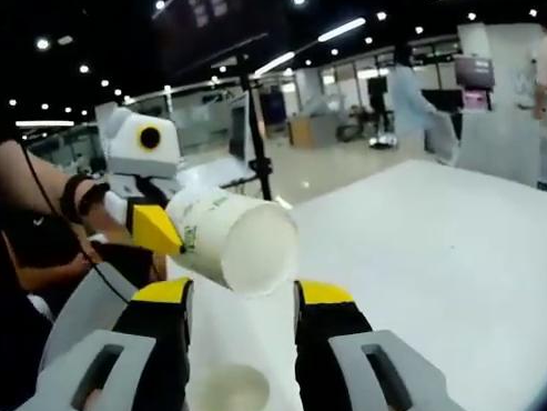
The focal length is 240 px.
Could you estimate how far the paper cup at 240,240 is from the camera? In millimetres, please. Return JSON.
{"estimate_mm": 116}
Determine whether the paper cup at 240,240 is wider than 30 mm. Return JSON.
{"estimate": true}
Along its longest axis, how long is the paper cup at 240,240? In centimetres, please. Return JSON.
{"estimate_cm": 7.6}
